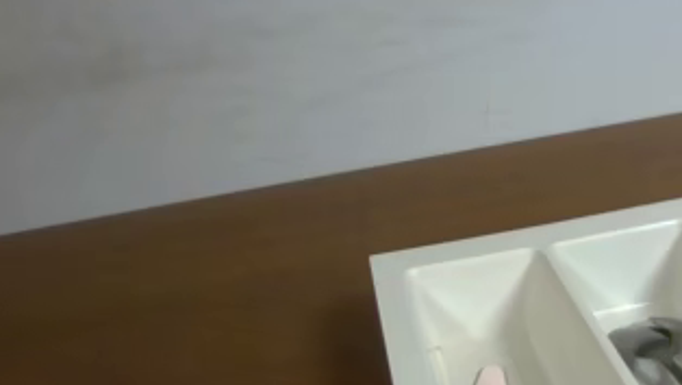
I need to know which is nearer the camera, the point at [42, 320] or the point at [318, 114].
The point at [42, 320], by the look of it.
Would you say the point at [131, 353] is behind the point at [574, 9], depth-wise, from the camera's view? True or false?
false
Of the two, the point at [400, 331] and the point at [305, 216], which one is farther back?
The point at [305, 216] is further.
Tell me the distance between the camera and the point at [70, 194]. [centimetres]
Roughly 63 cm from the viewpoint.
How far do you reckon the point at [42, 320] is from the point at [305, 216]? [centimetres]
About 20 cm, straight-line.
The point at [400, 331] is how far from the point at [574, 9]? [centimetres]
Straight line: 38 cm.
